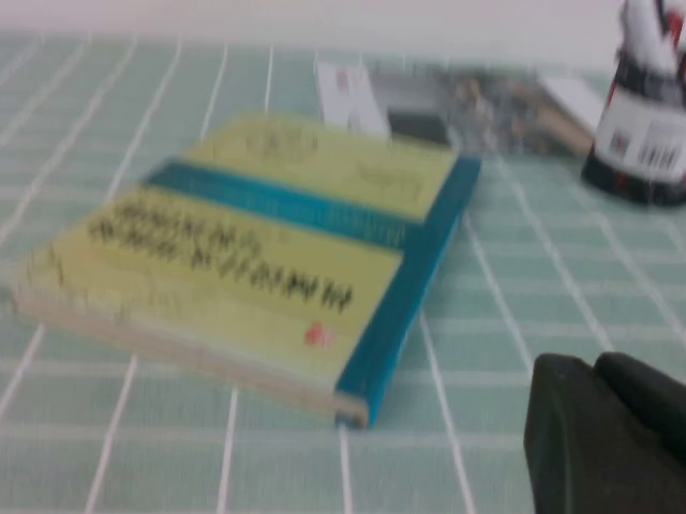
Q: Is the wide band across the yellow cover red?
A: No, it's blue.
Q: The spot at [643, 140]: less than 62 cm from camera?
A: Yes.
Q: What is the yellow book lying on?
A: The yellow book is lying on a green surface with a grid of pale lines.
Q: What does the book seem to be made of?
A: It seems to be made of paper.
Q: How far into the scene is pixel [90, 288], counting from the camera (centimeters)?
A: Looking through the camera, pixel [90, 288] is about 32.0 cm away.
